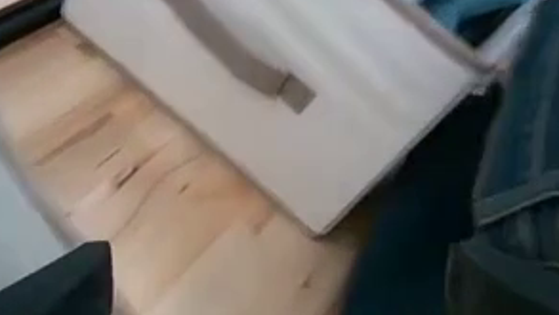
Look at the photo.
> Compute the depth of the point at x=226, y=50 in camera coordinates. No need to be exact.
Maybe 436 mm.
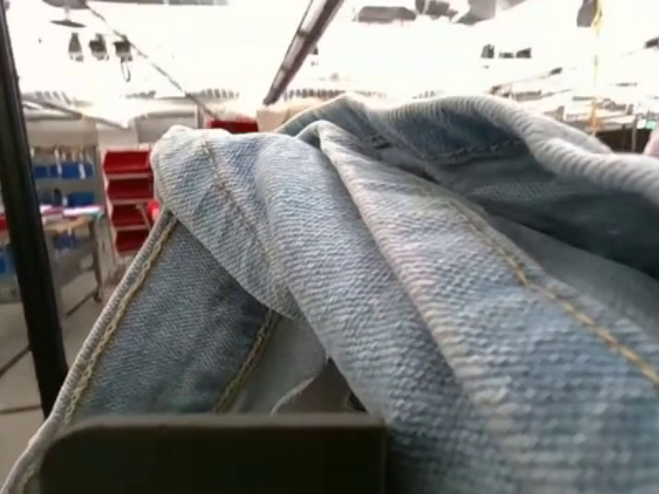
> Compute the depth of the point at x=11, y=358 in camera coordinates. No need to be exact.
Maybe 3672 mm.
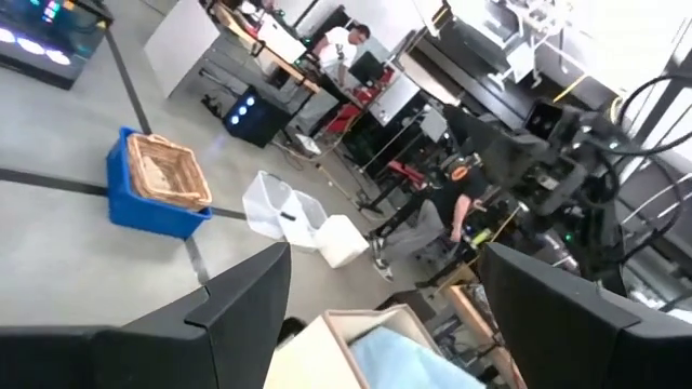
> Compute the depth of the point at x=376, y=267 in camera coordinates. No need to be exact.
Maybe 3761 mm.
